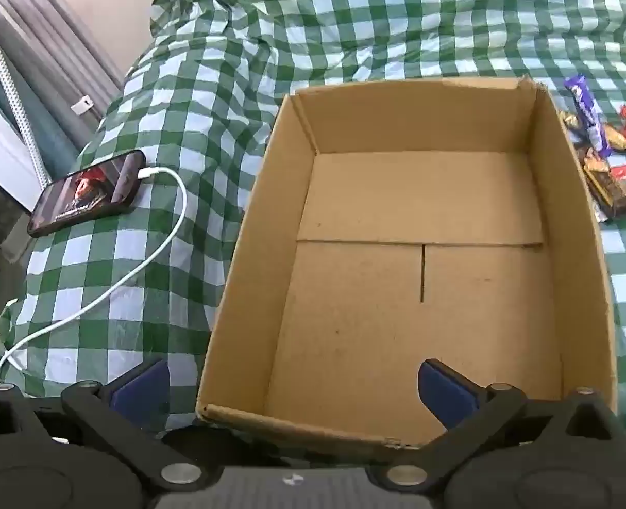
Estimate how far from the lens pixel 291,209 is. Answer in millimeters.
394 millimeters
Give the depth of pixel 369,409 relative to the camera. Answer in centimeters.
29.8 centimeters
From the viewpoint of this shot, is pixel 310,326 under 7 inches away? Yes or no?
No
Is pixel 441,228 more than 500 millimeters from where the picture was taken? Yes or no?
No
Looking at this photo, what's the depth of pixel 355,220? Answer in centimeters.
39.8 centimeters
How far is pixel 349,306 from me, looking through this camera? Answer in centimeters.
35.1 centimeters
